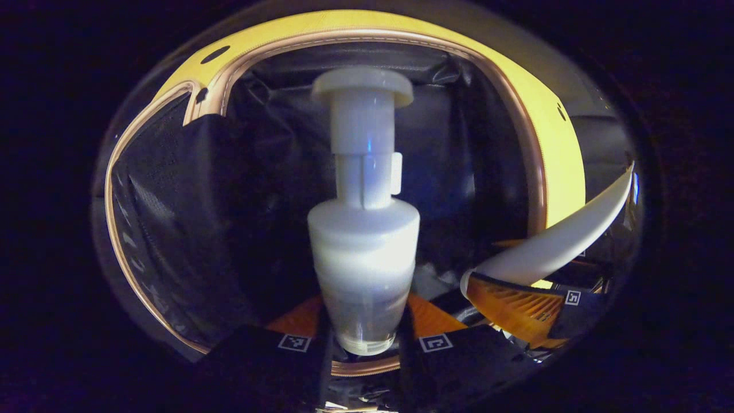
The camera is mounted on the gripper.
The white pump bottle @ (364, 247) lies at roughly 66 millimetres from the camera.
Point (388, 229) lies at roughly 67 millimetres from the camera.
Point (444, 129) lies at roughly 156 millimetres from the camera.
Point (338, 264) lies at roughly 70 millimetres from the camera.
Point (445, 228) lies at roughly 173 millimetres from the camera.
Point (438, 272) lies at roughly 178 millimetres from the camera.
